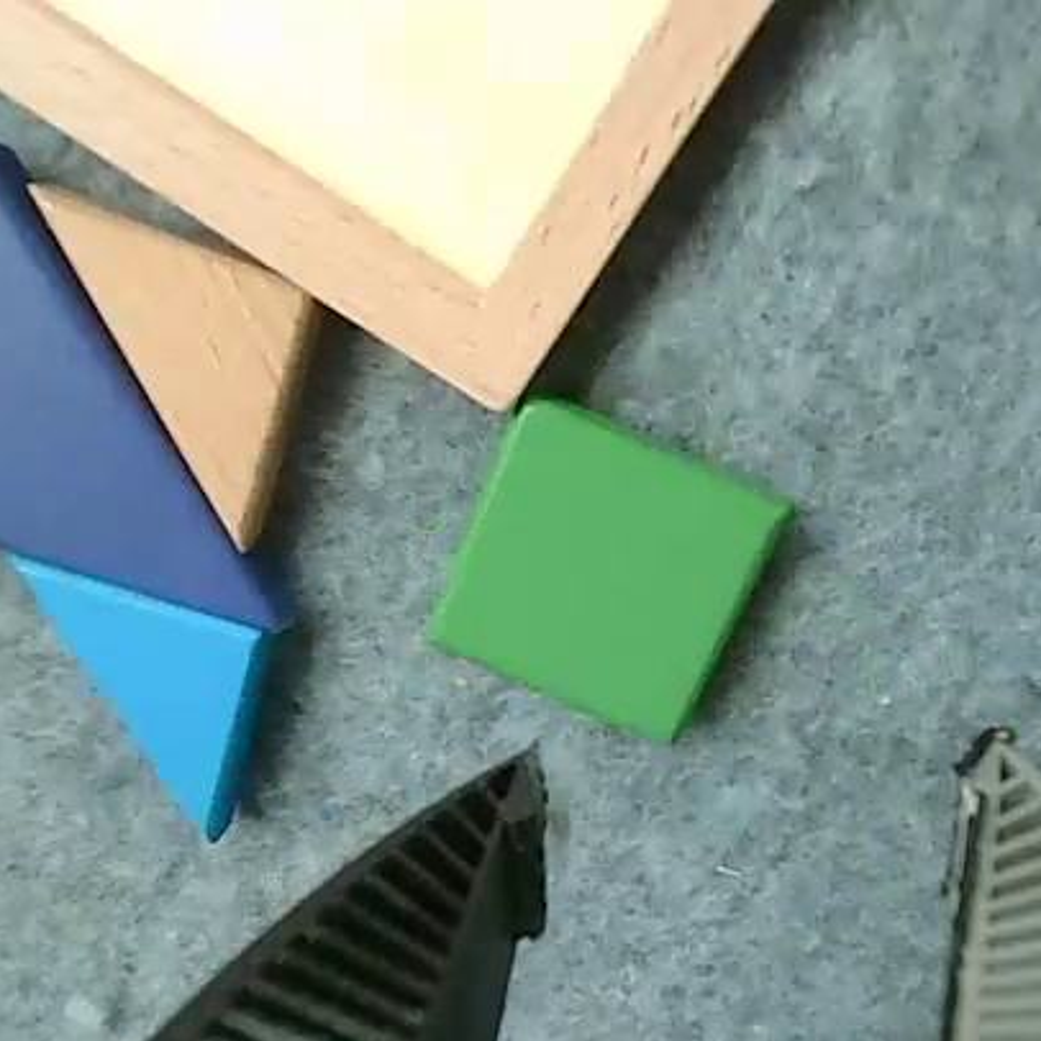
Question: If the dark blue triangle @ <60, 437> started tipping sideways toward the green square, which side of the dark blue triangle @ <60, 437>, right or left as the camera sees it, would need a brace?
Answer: right

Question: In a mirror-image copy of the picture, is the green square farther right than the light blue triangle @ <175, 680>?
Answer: no

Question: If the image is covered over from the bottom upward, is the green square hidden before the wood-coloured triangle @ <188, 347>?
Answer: yes

